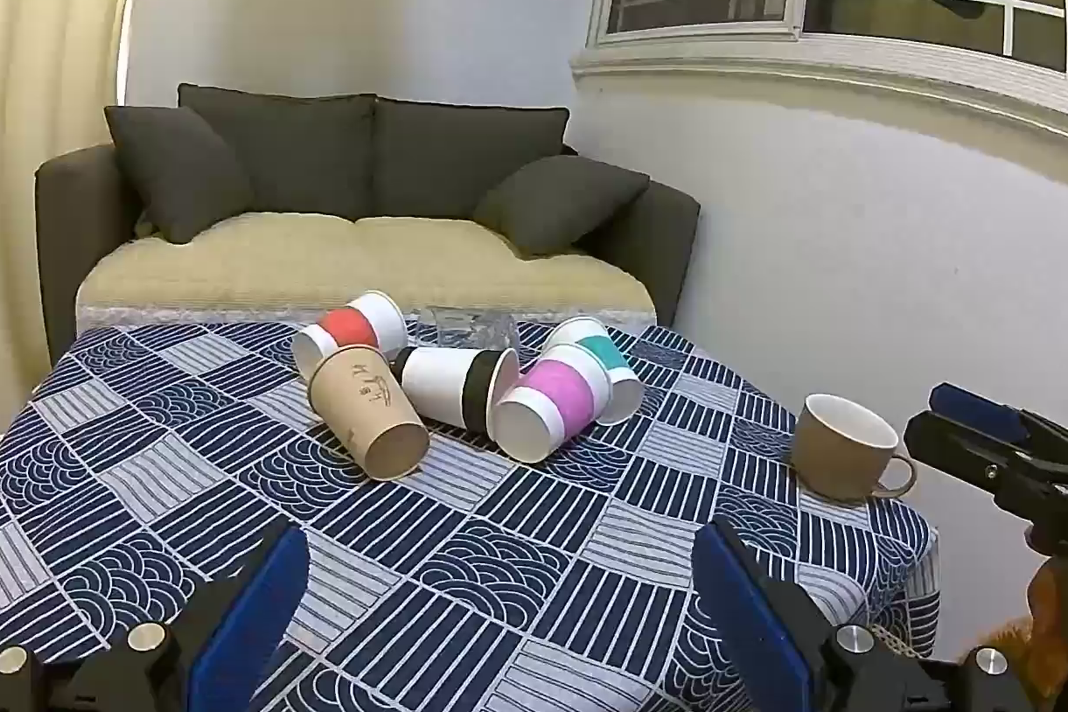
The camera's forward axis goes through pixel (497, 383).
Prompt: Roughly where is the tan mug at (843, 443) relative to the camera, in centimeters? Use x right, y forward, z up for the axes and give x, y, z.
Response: (28.2, 38.4, -5.1)

